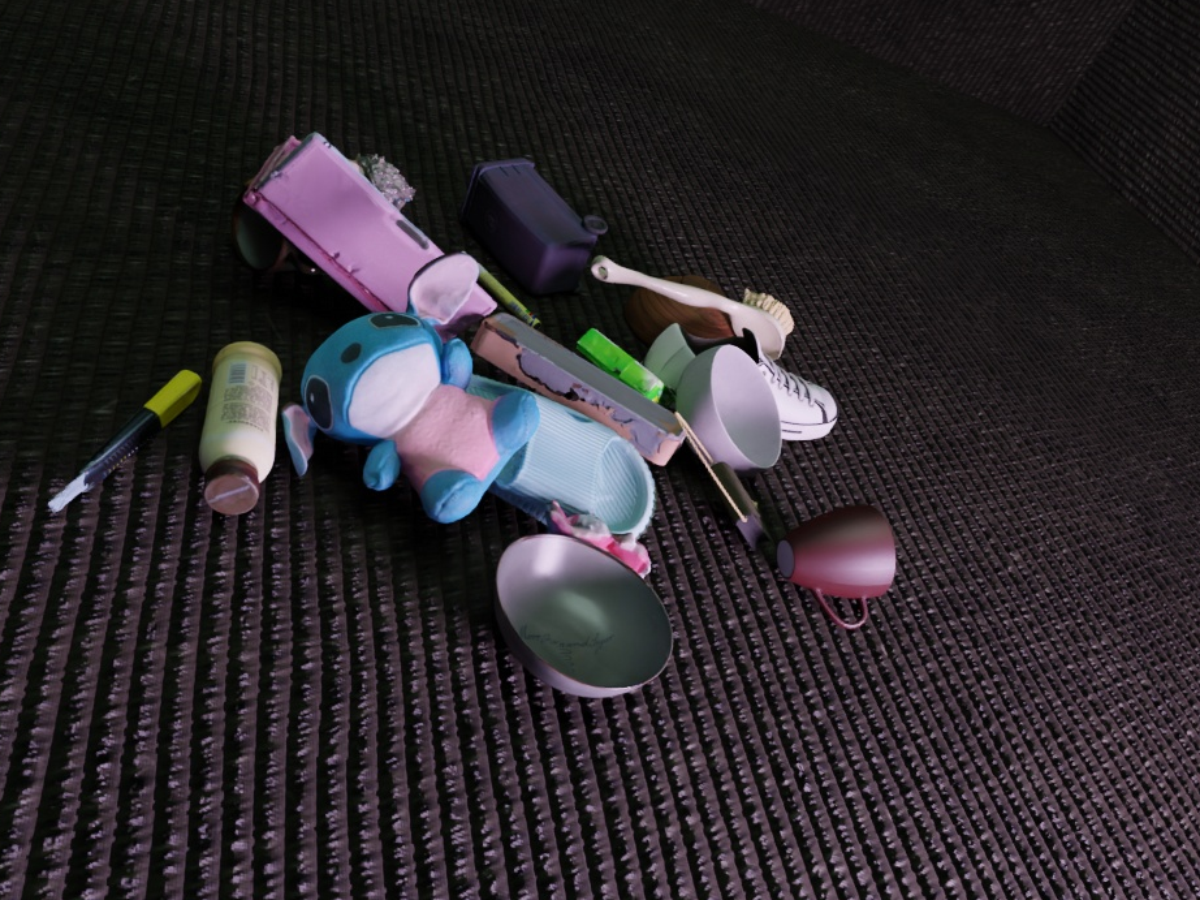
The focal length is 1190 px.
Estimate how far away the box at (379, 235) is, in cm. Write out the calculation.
Opposite edges: (284, 141), (473, 326)
Real size ≈ 24.5 cm
Size in pixels = √((473 - 284)² + (326 - 141)²) = 264 px
Depth = focal length · real size / size in pixels = 1190 · 24.5 / 264 = 110.4 cm
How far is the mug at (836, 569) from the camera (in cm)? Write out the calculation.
Opposite edges: (781, 539), (868, 619)
Real size ≈ 11.0 cm
Size in pixels = √((868 - 781)² + (619 - 539)²) = 118 px
Depth = focal length · real size / size in pixels = 1190 · 11.0 / 118 = 110.9 cm
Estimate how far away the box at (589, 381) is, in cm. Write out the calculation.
Opposite edges: (479, 326), (678, 447)
Real size ≈ 22.5 cm
Size in pixels = √((678 - 479)² + (447 - 326)²) = 233 px
Depth = focal length · real size / size in pixels = 1190 · 22.5 / 233 = 114.9 cm
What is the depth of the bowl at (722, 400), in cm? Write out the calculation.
Opposite edges: (733, 345), (733, 469)
Real size ≈ 12.6 cm
Size in pixels = 469 - 345 = 124 px
Depth = focal length · real size / size in pixels = 1190 · 12.6 / 124 = 120.9 cm
